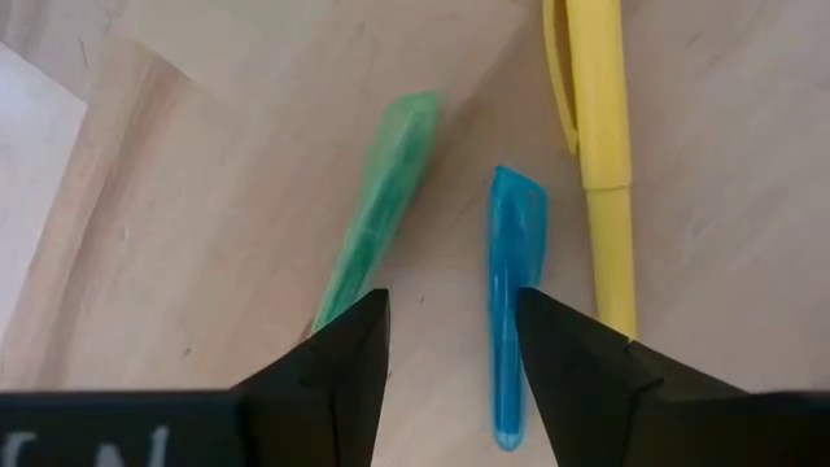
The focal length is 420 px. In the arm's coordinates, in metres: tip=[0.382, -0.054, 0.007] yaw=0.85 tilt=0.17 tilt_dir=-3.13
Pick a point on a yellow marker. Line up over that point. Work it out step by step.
Yellow marker: pixel (598, 134)
Spot straight below the gripper: (459, 288)
Error right in the image ~ 0.033 m
Error up in the image ~ 0.044 m
Image right, in the arm's axes = (cos(yaw), sin(yaw)) = (cos(0.85), sin(0.85)) = (0.660, 0.751)
Image up, in the arm's axes = (-sin(yaw), cos(yaw)) = (-0.751, 0.660)
Move = error right * image right + error up * image up = 0.033 * (0.660, 0.751) + 0.044 * (-0.751, 0.660) = (-0.011, 0.054) m
New position = tip + move = (0.382, -0.054) + (-0.011, 0.054) = (0.371, 0.000) m
Distance to move = sqrt((-0.011)**2 + 0.054**2) = 0.055 m
Lined up before moving (within 0.02 m)? 0.055 >= 0.02, so no
